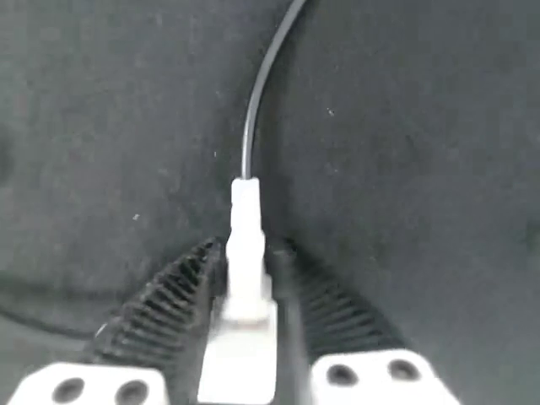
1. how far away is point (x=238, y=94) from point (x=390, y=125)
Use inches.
about 2 in
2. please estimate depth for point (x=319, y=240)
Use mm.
about 127 mm
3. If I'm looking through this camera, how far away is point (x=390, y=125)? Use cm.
about 12 cm
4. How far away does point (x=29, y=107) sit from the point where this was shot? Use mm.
about 109 mm
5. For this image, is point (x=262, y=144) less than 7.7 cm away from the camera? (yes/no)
no
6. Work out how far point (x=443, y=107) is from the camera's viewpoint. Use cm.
about 11 cm
